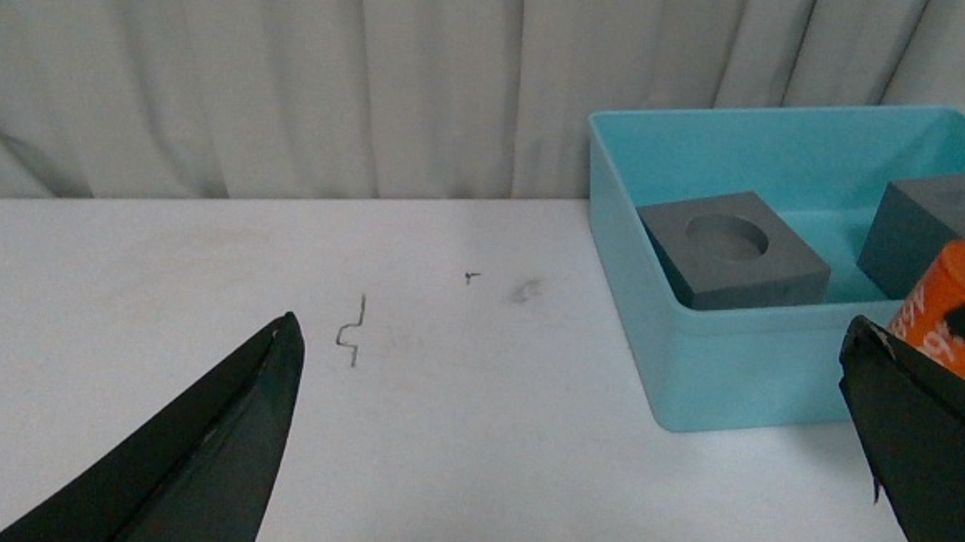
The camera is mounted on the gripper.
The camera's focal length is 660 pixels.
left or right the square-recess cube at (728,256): Right
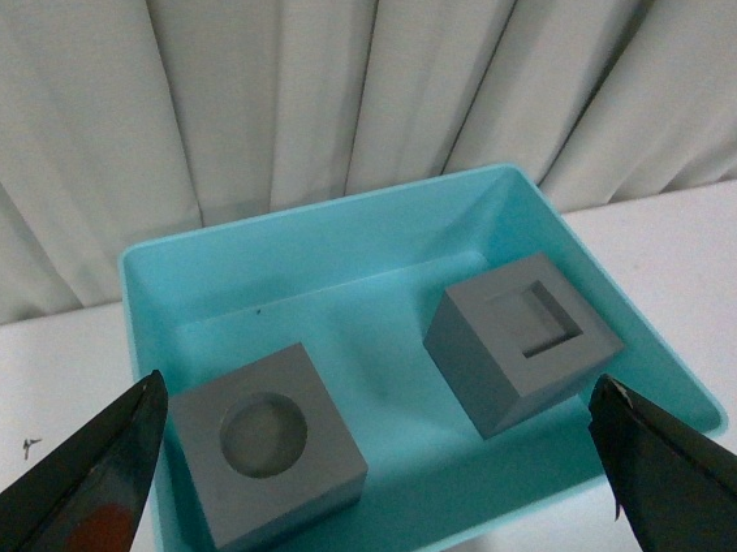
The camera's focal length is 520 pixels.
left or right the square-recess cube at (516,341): Right
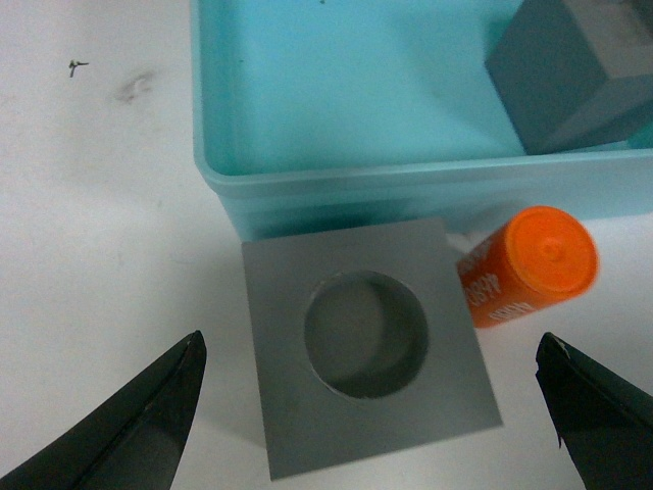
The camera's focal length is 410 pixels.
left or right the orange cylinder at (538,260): Right
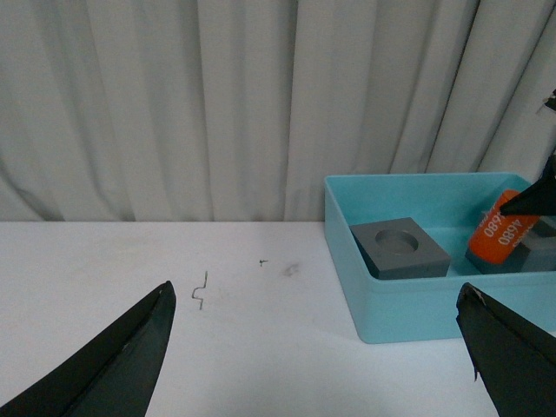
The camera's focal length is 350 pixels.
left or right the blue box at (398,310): Right
